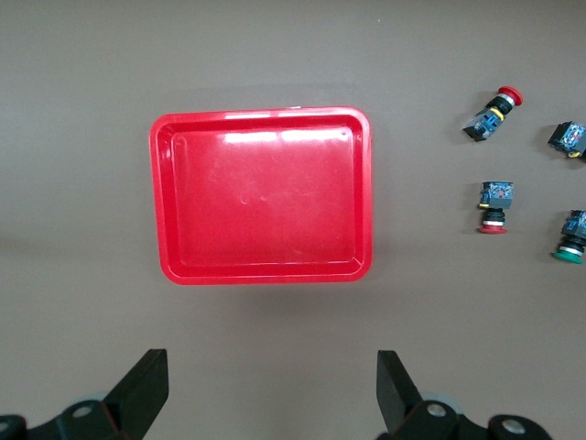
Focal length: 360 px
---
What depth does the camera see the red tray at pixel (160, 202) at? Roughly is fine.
54 cm
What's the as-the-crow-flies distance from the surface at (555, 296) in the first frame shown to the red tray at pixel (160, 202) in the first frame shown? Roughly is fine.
66 cm
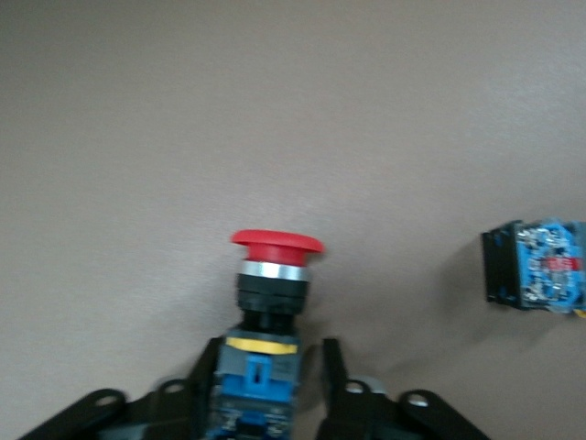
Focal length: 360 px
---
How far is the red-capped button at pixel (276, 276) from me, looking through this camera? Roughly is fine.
13 cm
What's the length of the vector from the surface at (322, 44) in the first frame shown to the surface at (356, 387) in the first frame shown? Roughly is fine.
57 cm
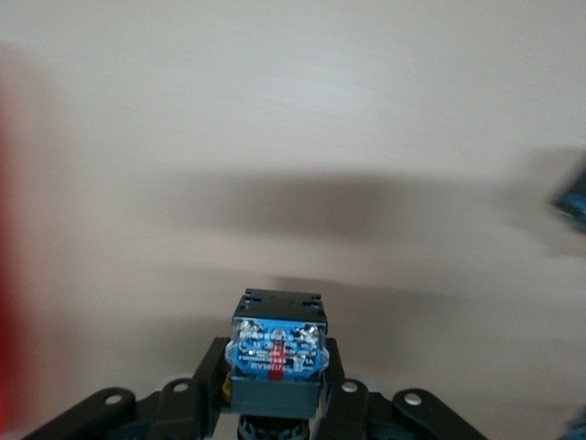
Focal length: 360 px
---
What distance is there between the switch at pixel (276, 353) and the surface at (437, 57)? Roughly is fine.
15 cm
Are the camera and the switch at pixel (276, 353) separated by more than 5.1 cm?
yes
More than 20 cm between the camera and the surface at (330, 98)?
no
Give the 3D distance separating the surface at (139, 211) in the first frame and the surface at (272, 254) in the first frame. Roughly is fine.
23 cm
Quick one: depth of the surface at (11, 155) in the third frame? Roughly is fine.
18 cm
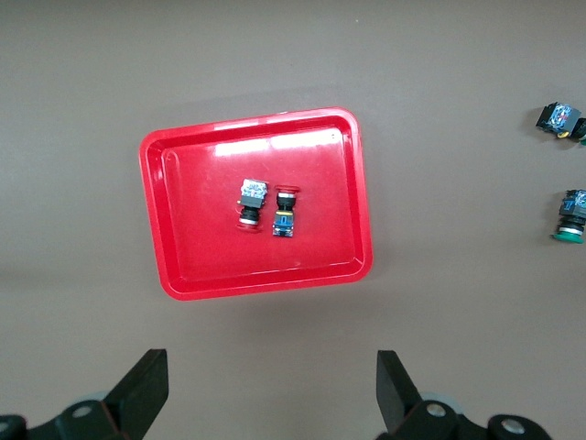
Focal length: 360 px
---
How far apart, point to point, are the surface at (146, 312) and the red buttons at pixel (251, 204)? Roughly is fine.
26 cm
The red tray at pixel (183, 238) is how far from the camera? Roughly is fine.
58 cm
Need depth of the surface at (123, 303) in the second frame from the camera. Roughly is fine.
16 cm
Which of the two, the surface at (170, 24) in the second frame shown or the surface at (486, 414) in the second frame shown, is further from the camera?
the surface at (170, 24) in the second frame shown
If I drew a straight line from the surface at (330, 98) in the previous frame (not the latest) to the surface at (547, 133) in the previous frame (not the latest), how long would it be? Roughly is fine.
10 cm
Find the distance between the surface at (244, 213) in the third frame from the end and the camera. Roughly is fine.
17 cm
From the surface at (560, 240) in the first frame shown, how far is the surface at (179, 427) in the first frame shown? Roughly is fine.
73 cm
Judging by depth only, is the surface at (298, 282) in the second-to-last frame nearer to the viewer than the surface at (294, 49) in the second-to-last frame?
no
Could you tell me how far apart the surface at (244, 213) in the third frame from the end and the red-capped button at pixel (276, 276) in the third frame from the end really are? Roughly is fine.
5 cm
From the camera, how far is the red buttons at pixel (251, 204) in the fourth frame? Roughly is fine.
54 cm
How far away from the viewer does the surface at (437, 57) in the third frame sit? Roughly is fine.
16 cm
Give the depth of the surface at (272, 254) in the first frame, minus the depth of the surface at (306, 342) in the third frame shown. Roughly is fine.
46 cm
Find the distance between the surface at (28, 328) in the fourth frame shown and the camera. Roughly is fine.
61 cm
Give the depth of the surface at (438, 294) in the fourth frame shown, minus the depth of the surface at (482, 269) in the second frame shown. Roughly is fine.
41 cm
